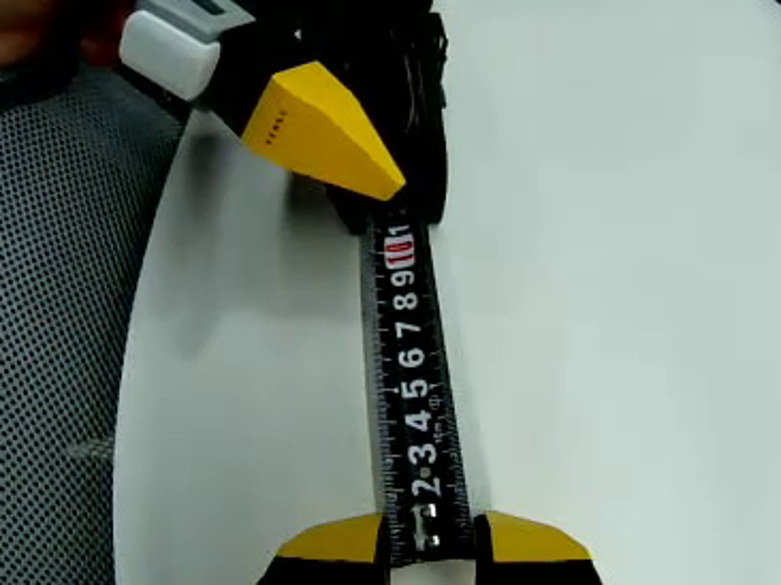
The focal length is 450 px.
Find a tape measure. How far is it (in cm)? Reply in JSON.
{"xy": [421, 483], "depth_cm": 11.0}
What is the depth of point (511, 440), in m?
0.139
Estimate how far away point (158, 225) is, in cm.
19.4
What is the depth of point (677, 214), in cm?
17.4
